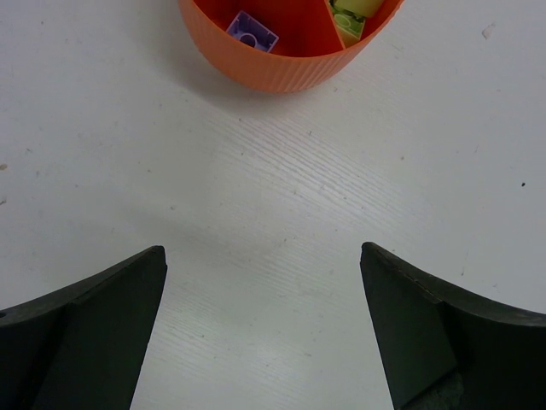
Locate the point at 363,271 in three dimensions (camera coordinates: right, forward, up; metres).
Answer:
(0.038, 0.143, -0.027)

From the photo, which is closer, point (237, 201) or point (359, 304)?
point (237, 201)

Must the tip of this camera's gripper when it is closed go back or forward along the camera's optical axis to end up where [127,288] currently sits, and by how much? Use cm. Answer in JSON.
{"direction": "back", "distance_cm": 3.9}

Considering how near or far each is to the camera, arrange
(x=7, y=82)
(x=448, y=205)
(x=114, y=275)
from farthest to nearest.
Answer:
(x=448, y=205) > (x=7, y=82) > (x=114, y=275)

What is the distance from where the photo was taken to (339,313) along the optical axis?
0.30 meters

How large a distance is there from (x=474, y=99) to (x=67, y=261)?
1.245 feet

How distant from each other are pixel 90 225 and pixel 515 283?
39.0 cm

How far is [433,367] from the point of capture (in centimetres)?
8.1

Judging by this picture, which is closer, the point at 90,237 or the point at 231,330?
the point at 90,237

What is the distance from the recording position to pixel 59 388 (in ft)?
0.25

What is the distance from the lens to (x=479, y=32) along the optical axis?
1.011 ft

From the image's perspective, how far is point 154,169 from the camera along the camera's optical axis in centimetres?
26.9

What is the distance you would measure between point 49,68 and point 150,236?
14.8 centimetres

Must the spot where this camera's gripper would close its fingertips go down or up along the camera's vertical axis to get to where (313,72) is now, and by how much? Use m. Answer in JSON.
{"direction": "up", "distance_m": 0.103}

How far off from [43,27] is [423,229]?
13.87 inches

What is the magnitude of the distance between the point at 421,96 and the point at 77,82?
0.29 metres

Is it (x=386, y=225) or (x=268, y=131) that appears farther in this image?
(x=386, y=225)

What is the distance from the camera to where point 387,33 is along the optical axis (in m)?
0.29

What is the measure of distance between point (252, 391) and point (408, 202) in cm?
21.6

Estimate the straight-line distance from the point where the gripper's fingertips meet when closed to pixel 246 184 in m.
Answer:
0.14

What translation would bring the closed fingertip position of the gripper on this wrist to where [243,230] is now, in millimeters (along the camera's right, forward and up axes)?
(-21, 133, 0)

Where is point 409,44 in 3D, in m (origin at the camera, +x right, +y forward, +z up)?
(0.121, 0.298, 0.145)

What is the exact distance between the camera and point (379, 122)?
29.7cm

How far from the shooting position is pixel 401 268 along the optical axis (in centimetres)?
10.9

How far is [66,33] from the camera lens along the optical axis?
25.4 cm

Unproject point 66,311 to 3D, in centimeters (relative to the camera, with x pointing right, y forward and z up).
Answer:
(-5.0, 8.0, -2.5)

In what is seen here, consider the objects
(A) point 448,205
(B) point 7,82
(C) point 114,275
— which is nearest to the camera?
(C) point 114,275
